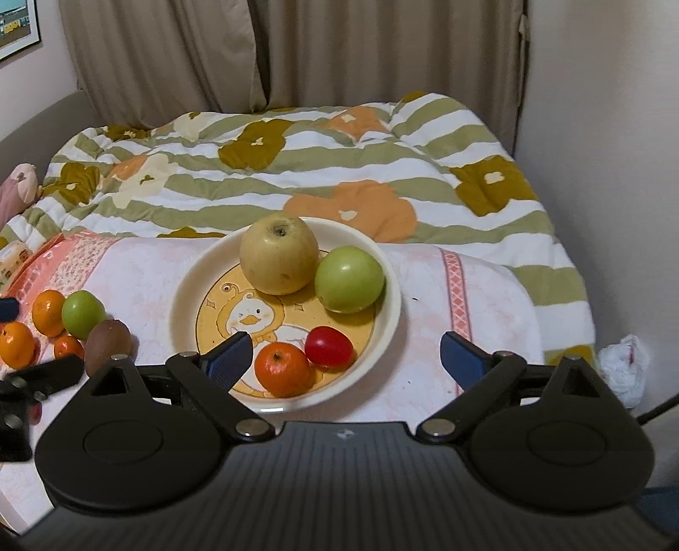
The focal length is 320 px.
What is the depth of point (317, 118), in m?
1.069
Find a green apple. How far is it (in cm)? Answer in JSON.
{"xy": [350, 280], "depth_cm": 23.7}
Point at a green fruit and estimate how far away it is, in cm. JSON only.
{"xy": [82, 313], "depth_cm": 23.5}
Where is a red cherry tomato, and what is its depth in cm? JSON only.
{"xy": [329, 346], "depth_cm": 21.6}
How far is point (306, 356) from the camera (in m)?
0.218
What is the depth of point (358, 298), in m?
0.240
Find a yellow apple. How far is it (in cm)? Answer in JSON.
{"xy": [279, 254], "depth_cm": 24.9}
